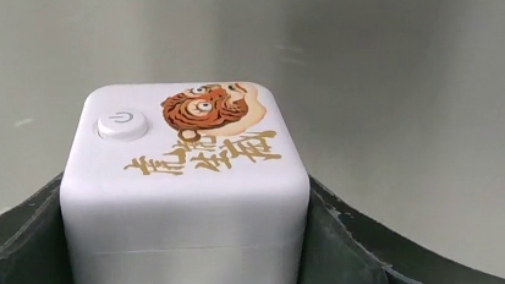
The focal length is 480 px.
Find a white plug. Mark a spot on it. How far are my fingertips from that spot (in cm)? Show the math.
Where the fingertips would meet: at (189, 177), depth ≈ 14.9 cm
White plug: at (186, 187), depth ≈ 10.4 cm
Ahead = object depth - fingertip depth = 10.4 - 14.9 = -4.5 cm
Right of the fingertips ≈ 0.0 cm
Down from the fingertips ≈ -0.4 cm
Total distance = sqrt(ahead^2 + right^2 + down^2) = sqrt((-4.5)^2 + 0.0^2 + (-0.4)^2) = 4.5 cm
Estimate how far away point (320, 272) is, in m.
0.107
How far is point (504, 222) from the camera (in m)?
0.165
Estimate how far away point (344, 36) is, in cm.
16.5
